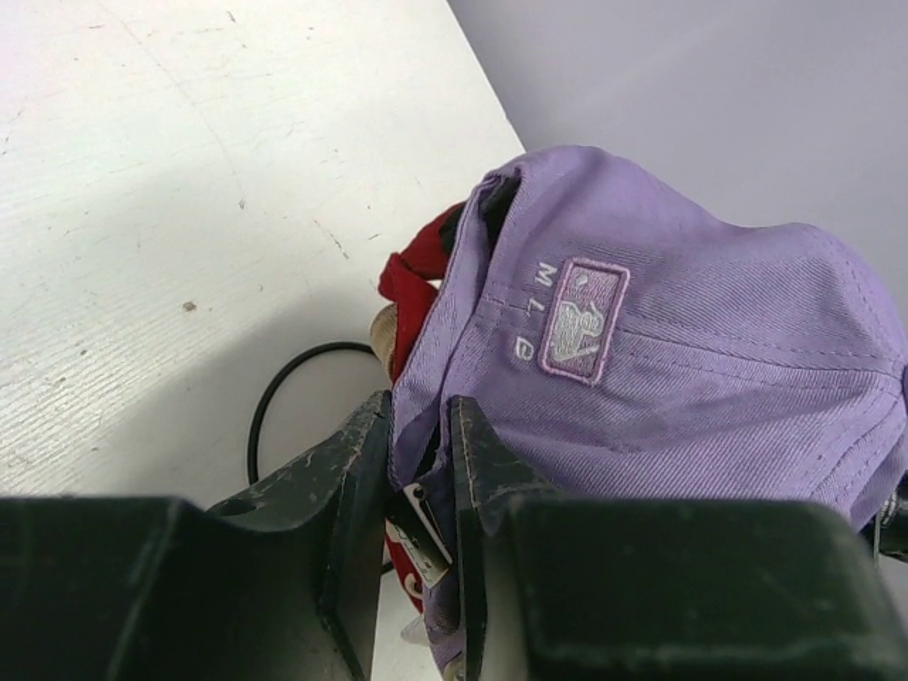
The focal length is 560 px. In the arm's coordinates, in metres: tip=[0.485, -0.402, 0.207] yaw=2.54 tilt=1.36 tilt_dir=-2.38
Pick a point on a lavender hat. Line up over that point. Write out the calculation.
Lavender hat: at (654, 348)
Where the gripper would land: (182, 481)
Offset right in the picture ≈ 0.032 m
Offset up in the picture ≈ 0.012 m
Picture right, in the arm's axes = (cos(yaw), sin(yaw)) = (cos(2.54), sin(2.54)) = (-0.824, 0.566)
Picture up, in the arm's axes = (-sin(yaw), cos(yaw)) = (-0.566, -0.824)
Move = offset right * picture right + offset up * picture up = 0.032 * (-0.824, 0.566) + 0.012 * (-0.566, -0.824) = (-0.033, 0.008) m
Goal = tip + move = (0.485, -0.402) + (-0.033, 0.008) = (0.452, -0.394) m
Distance to move = sqrt((-0.033)^2 + 0.008^2) = 0.034 m
Already lined up (within 0.02 m)? 0.034 >= 0.02, so no
